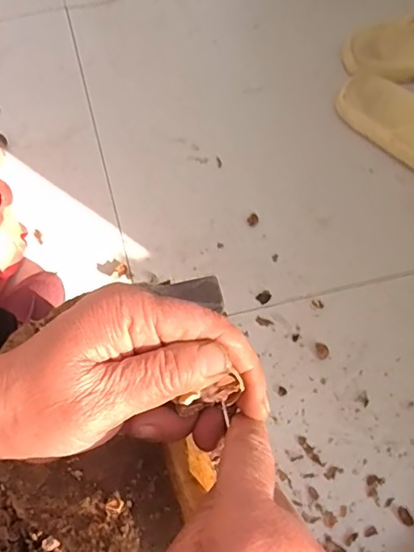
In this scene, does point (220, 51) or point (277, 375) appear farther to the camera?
point (220, 51)

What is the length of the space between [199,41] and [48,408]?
2.822ft

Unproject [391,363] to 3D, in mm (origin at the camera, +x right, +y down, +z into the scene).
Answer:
(264, 129, 766)

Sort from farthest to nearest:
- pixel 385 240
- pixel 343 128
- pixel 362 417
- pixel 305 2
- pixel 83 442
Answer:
pixel 305 2
pixel 343 128
pixel 385 240
pixel 362 417
pixel 83 442

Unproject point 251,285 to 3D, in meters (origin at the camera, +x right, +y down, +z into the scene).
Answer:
(0.065, 0.018, 0.805)

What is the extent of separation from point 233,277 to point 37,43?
0.528 m

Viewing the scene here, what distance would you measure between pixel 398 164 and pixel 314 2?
13.70 inches

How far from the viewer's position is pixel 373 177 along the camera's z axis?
2.950 feet

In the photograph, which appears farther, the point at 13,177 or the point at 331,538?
the point at 13,177

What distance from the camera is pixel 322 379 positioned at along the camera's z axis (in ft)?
2.469

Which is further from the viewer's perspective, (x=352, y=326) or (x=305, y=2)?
(x=305, y=2)

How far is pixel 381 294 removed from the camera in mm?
809

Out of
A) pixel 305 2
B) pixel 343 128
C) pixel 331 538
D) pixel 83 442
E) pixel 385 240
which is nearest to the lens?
pixel 83 442

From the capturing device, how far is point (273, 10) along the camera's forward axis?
101.8 centimetres

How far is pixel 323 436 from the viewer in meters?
0.719

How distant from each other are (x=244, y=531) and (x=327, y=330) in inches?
25.02

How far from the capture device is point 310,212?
0.862m

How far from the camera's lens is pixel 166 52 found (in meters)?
0.931

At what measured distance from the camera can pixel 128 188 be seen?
2.839 feet

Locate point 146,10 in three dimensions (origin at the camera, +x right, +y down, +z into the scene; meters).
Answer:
(-0.105, -0.437, 0.963)

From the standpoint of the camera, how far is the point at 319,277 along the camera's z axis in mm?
818

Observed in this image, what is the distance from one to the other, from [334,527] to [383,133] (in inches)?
24.12

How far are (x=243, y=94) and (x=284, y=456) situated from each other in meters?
0.584
